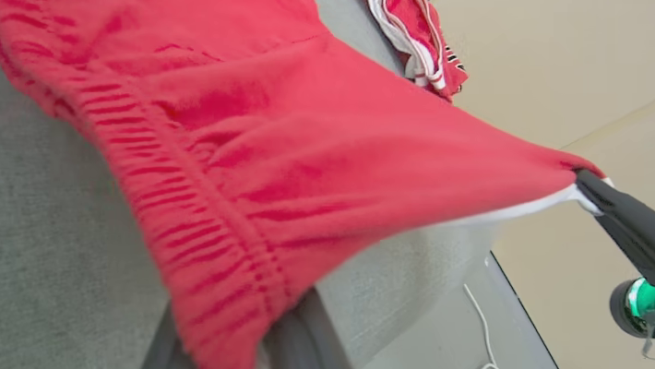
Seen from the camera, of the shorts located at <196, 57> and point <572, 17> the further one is point <572, 17>.
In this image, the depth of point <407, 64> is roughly 465 mm.
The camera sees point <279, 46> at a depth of 203 mm.
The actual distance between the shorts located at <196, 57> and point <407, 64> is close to 341 mm.
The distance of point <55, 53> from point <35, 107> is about 36 mm.
